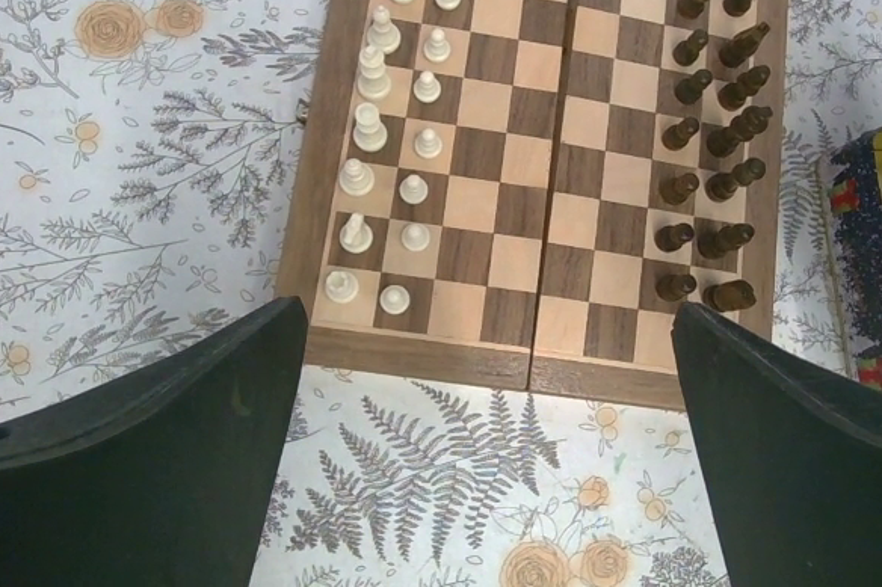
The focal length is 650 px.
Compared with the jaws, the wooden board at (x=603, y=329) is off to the right.
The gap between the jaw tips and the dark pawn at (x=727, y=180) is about 27.0 cm.
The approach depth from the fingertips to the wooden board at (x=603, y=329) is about 11.4 cm.
